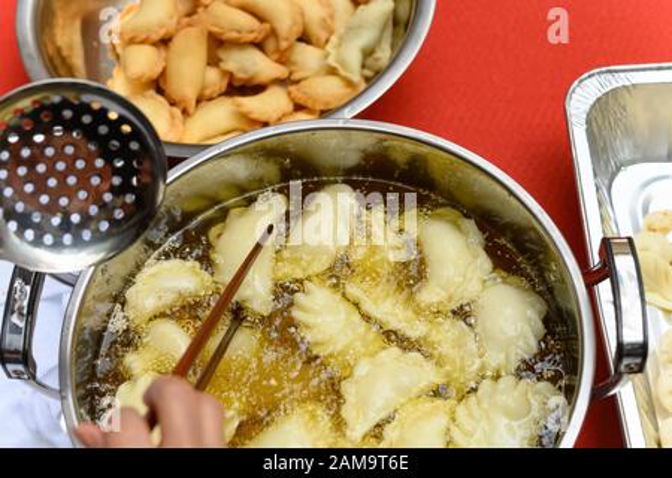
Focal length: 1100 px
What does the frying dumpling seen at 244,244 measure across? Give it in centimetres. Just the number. 4.2
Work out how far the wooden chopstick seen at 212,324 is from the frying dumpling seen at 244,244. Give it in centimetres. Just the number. 10.7
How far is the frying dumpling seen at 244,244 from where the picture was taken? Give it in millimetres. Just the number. 777
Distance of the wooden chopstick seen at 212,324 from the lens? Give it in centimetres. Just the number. 68.3
